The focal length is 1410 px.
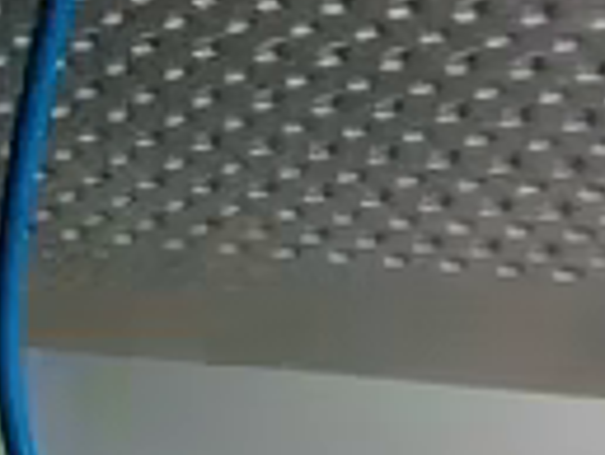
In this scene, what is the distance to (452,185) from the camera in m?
0.49

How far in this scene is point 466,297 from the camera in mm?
522

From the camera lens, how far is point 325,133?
476 millimetres

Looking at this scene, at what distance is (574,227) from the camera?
1.626ft

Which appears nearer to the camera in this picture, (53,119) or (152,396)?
(53,119)

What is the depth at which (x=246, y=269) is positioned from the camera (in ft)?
1.69

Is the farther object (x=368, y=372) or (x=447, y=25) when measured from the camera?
(x=368, y=372)

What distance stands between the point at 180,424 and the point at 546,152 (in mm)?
208

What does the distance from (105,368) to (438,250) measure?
0.15m

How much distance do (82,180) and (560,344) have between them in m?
0.18

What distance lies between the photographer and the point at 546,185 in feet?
1.59

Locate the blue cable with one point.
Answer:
(21,236)

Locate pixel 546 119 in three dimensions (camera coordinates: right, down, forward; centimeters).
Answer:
(7.5, -3.3, 46.8)

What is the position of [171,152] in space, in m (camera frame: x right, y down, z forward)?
(-0.045, -0.026, 0.485)

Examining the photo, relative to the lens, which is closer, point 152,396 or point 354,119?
point 354,119

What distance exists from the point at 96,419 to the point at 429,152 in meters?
0.20

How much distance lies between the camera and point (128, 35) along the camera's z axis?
0.45 metres

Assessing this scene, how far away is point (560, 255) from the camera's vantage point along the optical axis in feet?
1.65
